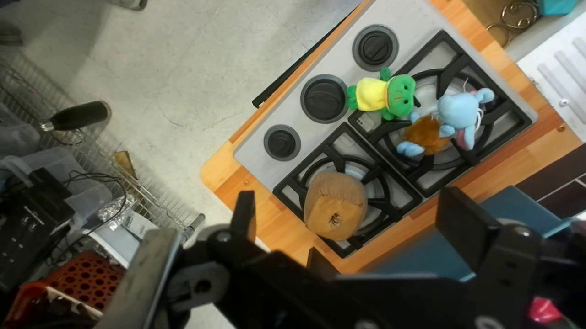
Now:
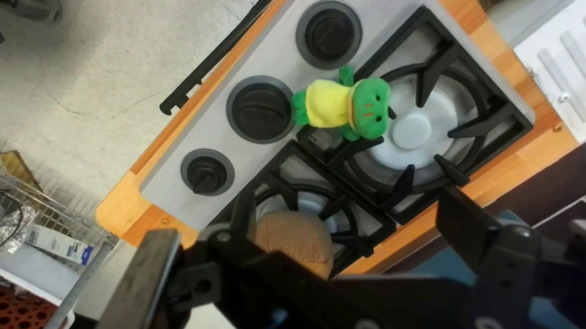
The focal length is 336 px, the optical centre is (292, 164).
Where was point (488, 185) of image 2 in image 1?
[502, 175]
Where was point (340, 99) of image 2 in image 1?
[380, 89]
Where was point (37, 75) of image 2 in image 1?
[153, 93]
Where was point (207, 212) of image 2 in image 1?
[277, 175]
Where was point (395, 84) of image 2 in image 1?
[422, 83]
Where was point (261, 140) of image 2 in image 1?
[322, 120]
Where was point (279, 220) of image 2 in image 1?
[329, 176]
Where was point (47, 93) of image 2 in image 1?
[158, 107]
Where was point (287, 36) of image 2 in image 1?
[346, 48]
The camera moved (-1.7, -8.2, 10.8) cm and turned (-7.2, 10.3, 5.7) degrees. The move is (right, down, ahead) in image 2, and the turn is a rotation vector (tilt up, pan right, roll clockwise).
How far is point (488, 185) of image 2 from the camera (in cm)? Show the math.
Match in image 1: (502, 175)
Lens distortion: small
Without the rotation = (502, 175) rotated by (7.2, -10.3, -5.7) degrees = (425, 117)
Parallax in y = 117 - 185 = -68 px
Pixels from centre = 117 - 164 = -47 px
Depth = (focal length * move down - pixels from centre * move ahead) / parallax = (336 * (-8.2) - (-47) * 10.8) / (-68) = (-2755.2 - (-507.6)) / (-68) = -2247.6 / (-68) = 33.1 cm
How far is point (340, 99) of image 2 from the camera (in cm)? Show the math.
Match in image 1: (380, 89)
Lens distortion: small
Without the rotation = (380, 89) rotated by (7.2, -10.3, -5.7) degrees = (310, 40)
Parallax in y = 40 - 99 = -59 px
Pixels from centre = 40 - 164 = -124 px
Depth = (focal length * move down - pixels from centre * move ahead) / parallax = (336 * (-8.2) - (-124) * 10.8) / (-59) = (-2755.2 - (-1339.2)) / (-59) = -1416 / (-59) = 24.0 cm
